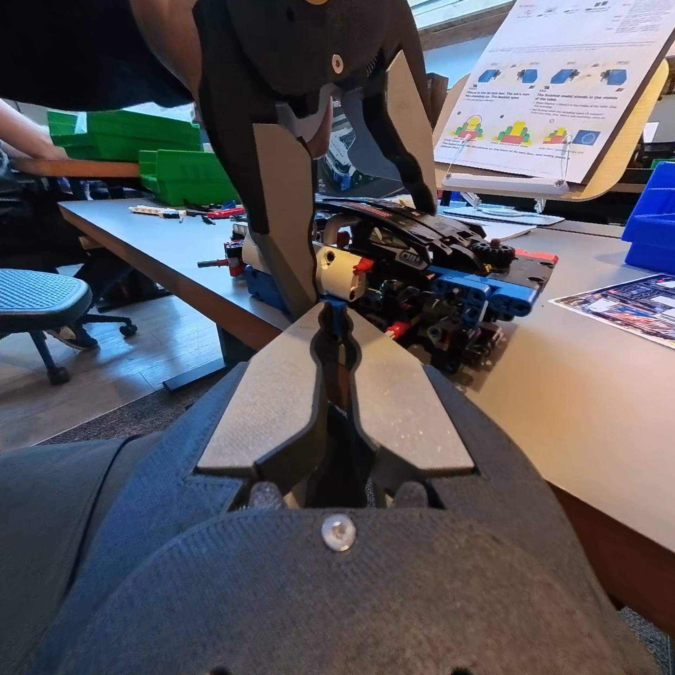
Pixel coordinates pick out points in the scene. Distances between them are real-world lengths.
d(the spot at (136, 289), the spot at (242, 434)): 2.099 m
d(the spot at (563, 445), the spot at (97, 441)): 0.315 m
d(the spot at (27, 645), the spot at (294, 69)): 0.271 m
the spot at (294, 69) observed depth: 0.107 m
